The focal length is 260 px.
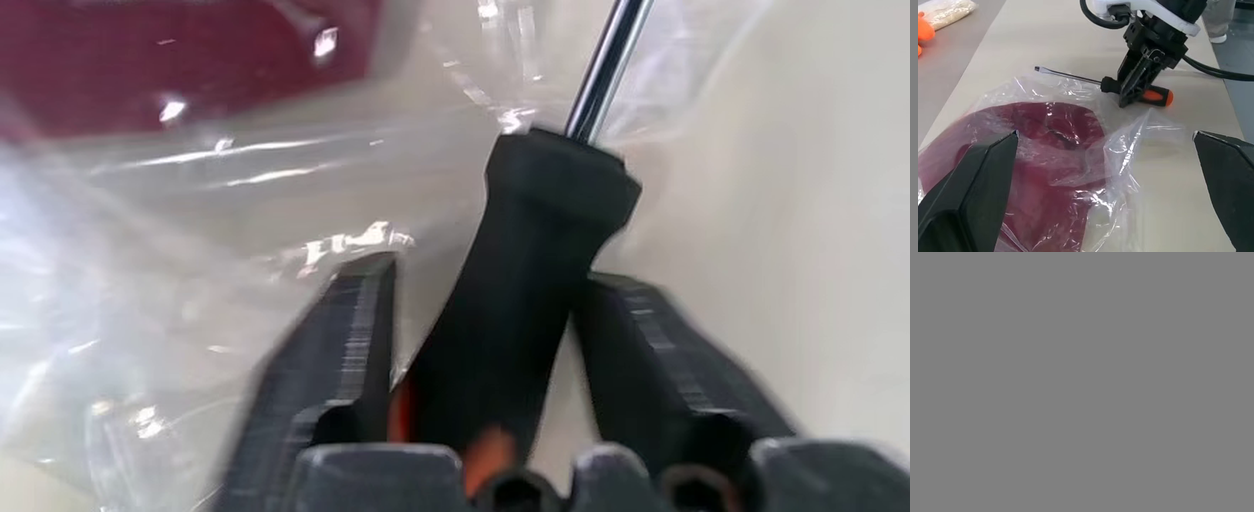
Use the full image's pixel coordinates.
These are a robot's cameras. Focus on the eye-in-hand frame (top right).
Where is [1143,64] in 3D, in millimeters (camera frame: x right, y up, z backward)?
(58, 62, -260)

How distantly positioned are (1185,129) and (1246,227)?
226mm

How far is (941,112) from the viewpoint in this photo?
32.0 centimetres

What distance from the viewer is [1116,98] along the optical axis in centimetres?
31.6

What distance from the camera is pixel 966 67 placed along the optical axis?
0.376 meters

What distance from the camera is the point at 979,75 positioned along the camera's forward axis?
361mm

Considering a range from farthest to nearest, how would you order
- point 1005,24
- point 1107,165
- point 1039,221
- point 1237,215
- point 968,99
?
point 1005,24 → point 968,99 → point 1107,165 → point 1039,221 → point 1237,215

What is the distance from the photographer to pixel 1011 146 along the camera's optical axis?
0.092 meters

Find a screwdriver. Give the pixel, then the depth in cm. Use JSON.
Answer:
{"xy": [1154, 95], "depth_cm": 28.9}

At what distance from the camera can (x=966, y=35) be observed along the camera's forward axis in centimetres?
43.4

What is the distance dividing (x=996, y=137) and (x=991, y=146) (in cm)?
1.0

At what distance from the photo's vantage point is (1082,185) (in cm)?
22.0

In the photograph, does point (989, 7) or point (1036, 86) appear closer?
point (1036, 86)

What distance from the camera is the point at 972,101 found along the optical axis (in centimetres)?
32.8

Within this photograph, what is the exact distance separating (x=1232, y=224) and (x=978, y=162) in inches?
2.93

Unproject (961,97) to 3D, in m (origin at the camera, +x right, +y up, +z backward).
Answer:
(-0.162, 0.037, -0.334)

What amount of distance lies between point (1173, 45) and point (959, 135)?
8.43 inches

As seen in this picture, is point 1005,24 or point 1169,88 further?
point 1005,24
